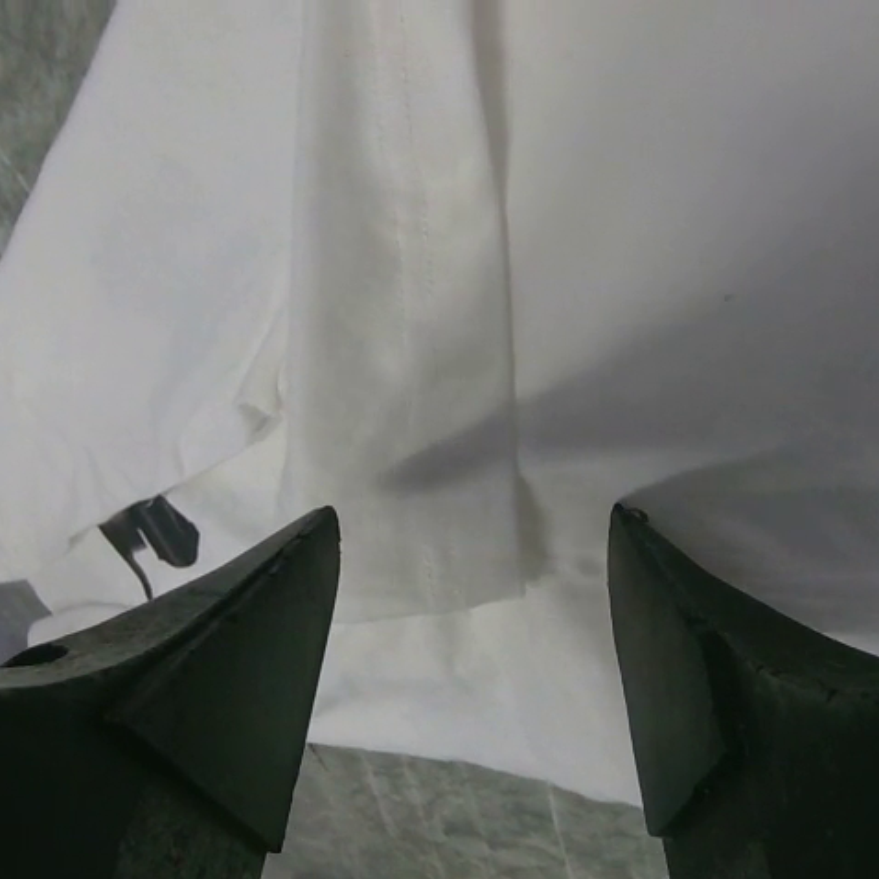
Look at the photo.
Which direction and how far sideways to align the fingertips with the white cloth at (786, 216) (cm)? A rough figure will do. Digits only. Positive means right. 5
